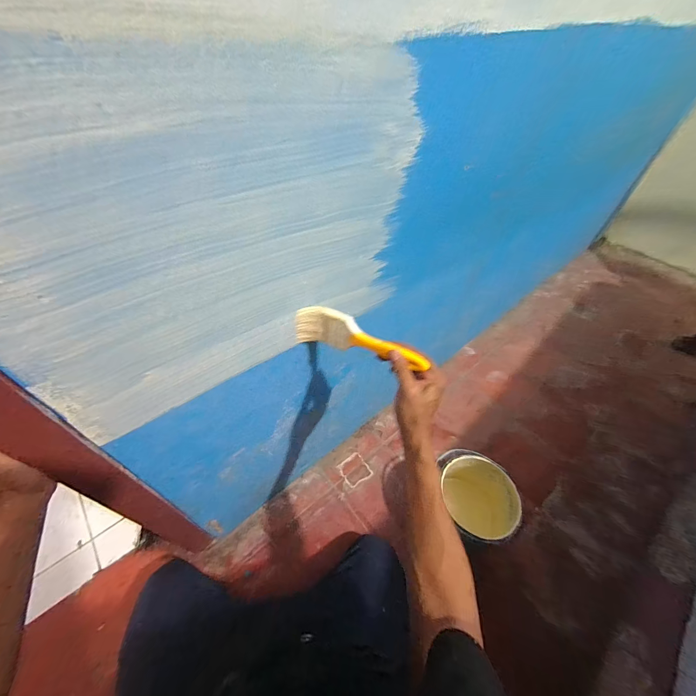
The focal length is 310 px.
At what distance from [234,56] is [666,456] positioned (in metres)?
1.34

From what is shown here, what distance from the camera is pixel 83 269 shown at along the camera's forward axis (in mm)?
249

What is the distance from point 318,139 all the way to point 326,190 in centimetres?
5.4

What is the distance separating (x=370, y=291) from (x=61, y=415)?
0.44 metres

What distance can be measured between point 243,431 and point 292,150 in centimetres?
44.2

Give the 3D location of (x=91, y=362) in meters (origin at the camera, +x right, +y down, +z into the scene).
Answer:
(-0.254, 0.014, 0.300)

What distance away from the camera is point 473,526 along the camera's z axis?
828 mm

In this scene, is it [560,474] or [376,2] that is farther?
[560,474]

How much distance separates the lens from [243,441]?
0.57m

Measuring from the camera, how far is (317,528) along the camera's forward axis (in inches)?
30.98

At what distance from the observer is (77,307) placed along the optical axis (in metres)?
0.26

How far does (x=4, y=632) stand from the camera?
288 millimetres

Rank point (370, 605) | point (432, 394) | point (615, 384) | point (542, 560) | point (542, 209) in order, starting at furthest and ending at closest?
point (615, 384)
point (542, 209)
point (542, 560)
point (370, 605)
point (432, 394)

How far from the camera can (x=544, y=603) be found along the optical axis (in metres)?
0.75

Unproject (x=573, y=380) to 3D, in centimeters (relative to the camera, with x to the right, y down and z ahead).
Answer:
(81.2, 11.8, 114.4)

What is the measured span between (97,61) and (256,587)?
903 millimetres

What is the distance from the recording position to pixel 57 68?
0.18 metres

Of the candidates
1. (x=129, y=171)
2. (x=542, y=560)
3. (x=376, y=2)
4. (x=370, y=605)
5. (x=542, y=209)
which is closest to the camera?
(x=129, y=171)

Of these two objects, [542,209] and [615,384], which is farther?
[615,384]

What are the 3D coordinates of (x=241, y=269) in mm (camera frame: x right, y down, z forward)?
(-122, -89, 351)

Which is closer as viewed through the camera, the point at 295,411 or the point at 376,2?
the point at 376,2

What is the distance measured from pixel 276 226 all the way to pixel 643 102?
3.932 feet

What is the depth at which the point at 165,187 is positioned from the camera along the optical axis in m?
0.25
